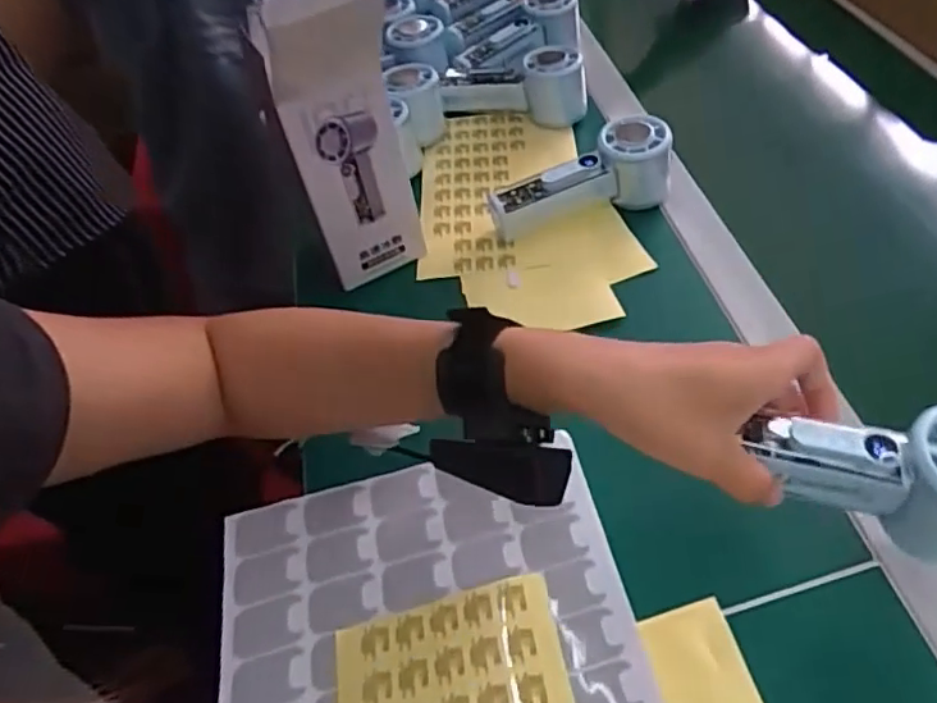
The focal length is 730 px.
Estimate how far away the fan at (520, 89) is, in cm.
69.5
